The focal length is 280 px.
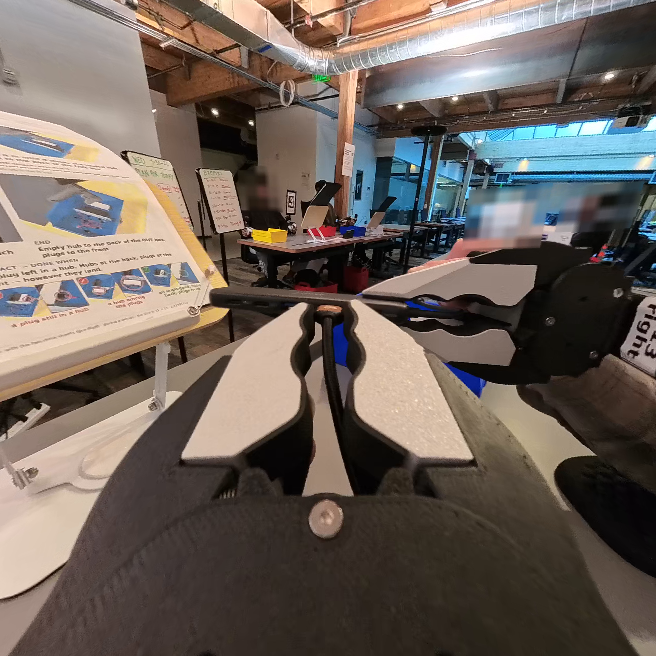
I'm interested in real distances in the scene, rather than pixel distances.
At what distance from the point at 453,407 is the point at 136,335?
0.287 meters

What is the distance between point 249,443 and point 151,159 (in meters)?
1.585

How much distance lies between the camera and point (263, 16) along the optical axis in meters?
2.901

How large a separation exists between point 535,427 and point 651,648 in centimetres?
23.5

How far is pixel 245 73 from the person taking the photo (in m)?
4.202

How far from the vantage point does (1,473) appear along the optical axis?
12.08 inches

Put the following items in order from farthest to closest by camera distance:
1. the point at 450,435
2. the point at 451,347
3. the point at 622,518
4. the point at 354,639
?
1. the point at 622,518
2. the point at 451,347
3. the point at 450,435
4. the point at 354,639

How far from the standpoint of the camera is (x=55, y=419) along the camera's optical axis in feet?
1.275

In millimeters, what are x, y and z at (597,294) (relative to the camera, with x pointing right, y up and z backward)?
(161, 20, -165)

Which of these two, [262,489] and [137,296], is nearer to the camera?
[262,489]

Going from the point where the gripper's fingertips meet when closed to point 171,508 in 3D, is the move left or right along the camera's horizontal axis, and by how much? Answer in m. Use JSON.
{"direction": "left", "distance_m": 0.031}

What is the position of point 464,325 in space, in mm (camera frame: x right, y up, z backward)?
(92, 2, -185)

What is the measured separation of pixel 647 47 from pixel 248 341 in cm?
464.2

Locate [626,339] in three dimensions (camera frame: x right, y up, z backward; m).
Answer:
(0.182, -0.007, -0.168)

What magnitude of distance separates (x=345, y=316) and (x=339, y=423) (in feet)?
0.149

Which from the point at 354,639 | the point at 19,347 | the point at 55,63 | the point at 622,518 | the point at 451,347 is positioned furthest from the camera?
the point at 55,63

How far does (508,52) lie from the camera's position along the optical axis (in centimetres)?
304.6

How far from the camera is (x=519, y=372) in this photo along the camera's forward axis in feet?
0.595

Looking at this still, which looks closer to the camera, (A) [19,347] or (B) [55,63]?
(A) [19,347]

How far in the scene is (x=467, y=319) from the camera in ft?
0.628

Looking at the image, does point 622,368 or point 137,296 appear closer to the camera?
point 622,368

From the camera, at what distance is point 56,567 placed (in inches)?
9.19

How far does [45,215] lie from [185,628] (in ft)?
1.255

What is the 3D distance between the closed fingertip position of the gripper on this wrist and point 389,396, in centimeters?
7.3

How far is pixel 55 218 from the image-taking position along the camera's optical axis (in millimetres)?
277

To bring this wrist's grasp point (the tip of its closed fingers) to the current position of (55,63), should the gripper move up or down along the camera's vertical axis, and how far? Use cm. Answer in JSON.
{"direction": "up", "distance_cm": 279.4}

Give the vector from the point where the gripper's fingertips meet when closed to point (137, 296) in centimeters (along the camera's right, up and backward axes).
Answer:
(-20.1, 2.3, -14.8)
